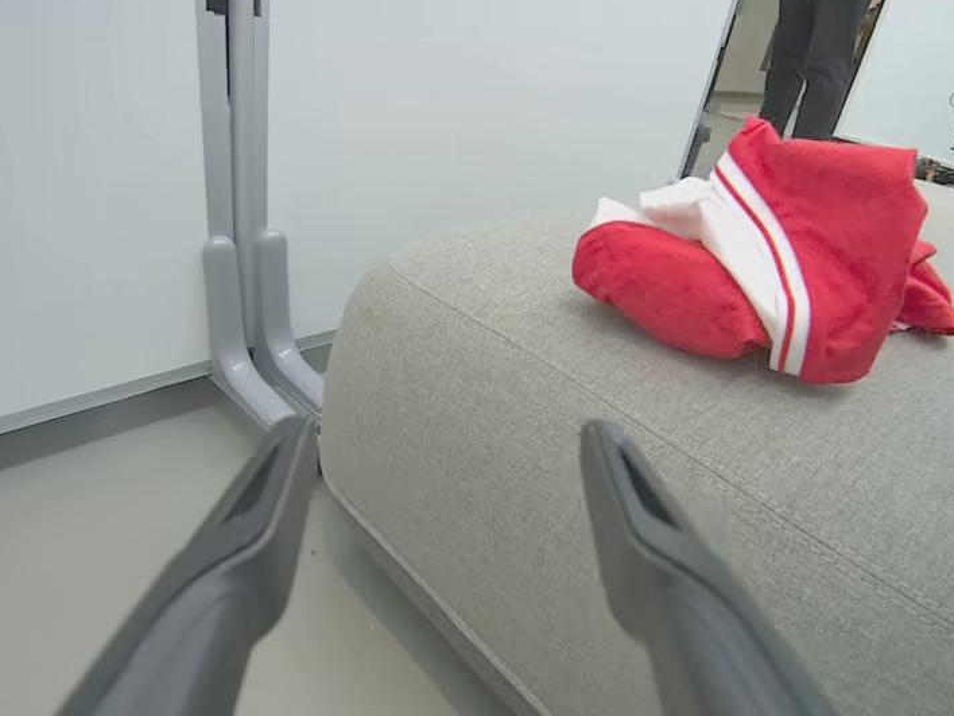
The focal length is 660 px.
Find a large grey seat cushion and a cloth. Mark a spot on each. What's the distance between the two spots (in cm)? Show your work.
Large grey seat cushion: at (935, 503), depth ≈ 31.2 cm
Cloth: at (803, 213), depth ≈ 36.6 cm
Offset in the image plane ≈ 15.9 cm
Depth offset = 36.6 − 31.2 = 5.4 cm
Total distance = √(offset in the image plane² + depth offset²) = √(15.9² + 5.4²) = 16.8 cm
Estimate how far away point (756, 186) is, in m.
0.387
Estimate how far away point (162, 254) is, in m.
0.717
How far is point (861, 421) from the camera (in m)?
0.353
